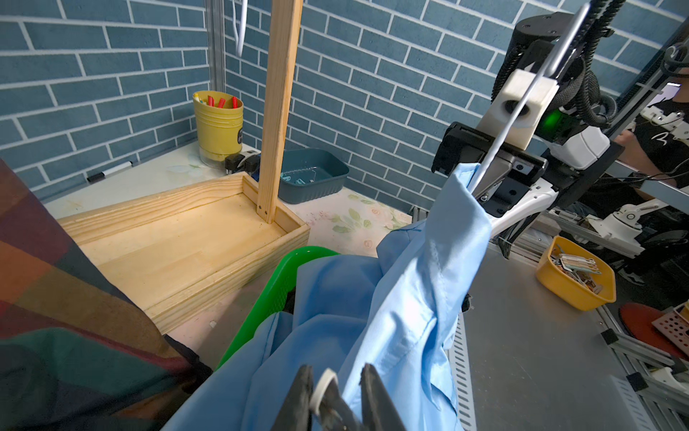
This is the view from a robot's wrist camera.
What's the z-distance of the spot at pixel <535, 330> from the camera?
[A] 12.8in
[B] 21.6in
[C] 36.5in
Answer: B
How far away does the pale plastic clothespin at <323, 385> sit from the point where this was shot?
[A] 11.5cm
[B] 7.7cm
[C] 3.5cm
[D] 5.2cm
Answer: B
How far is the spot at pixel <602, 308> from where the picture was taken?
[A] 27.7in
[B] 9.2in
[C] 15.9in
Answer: A
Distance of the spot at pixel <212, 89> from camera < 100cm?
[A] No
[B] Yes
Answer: B
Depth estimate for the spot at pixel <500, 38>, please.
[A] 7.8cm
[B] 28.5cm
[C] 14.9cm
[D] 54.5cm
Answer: D
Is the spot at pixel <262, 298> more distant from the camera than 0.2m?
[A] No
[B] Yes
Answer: B
